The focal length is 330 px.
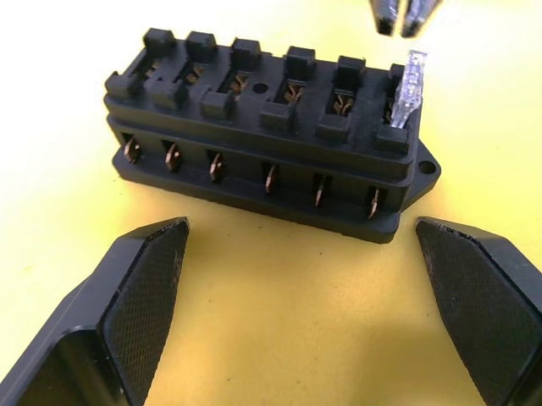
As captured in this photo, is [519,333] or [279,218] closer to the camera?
[519,333]

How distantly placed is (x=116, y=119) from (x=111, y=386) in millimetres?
71

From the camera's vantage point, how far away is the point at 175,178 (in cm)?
10.5

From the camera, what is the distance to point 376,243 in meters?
0.101

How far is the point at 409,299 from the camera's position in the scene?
0.094 m

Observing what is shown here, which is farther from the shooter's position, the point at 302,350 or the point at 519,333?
the point at 302,350

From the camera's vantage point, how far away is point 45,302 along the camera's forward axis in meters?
0.095

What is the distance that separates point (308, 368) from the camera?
8.5 centimetres

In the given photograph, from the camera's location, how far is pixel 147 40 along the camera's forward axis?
9.9cm

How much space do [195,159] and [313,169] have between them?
0.122ft

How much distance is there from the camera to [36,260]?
0.101 metres

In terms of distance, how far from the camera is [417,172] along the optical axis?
0.334 ft

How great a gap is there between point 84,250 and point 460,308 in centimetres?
10.7

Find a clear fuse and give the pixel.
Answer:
(406, 90)

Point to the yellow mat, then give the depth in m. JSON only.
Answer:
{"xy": [279, 312], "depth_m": 0.092}

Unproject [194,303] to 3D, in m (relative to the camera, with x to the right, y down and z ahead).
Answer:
(-0.022, 0.029, 0.094)

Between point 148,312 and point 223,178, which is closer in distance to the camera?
point 148,312

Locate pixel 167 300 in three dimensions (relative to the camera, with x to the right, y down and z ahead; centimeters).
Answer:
(-2.6, 2.5, 8.2)

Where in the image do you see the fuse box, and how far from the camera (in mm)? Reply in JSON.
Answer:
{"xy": [268, 144], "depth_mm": 87}

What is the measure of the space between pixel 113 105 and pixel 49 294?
5.9cm
